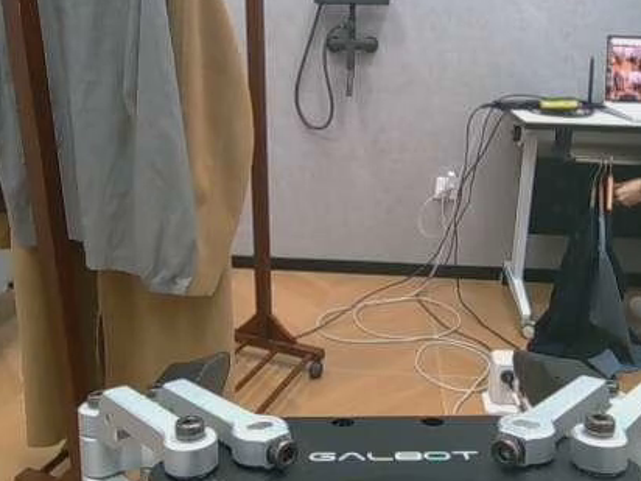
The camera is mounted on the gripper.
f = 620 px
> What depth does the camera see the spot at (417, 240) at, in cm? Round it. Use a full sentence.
The spot at (417, 240) appears at a camera distance of 253 centimetres.
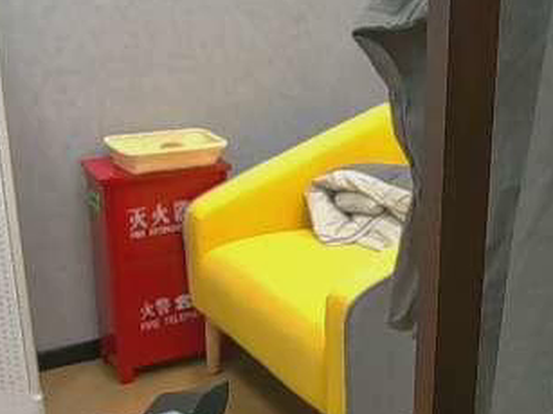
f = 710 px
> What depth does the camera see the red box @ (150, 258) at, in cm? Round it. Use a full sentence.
The red box @ (150, 258) appears at a camera distance of 189 centimetres.
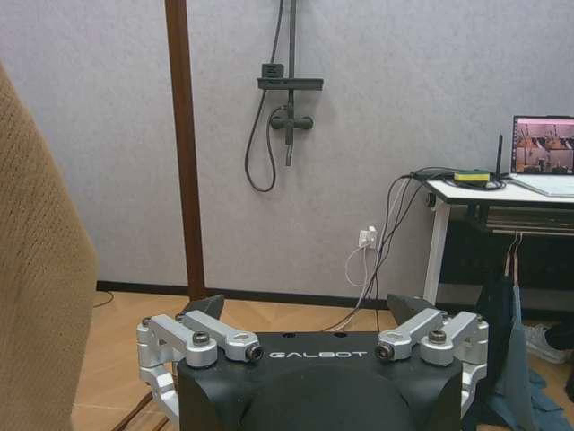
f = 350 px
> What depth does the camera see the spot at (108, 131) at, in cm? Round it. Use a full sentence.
The spot at (108, 131) appears at a camera distance of 173 centimetres.
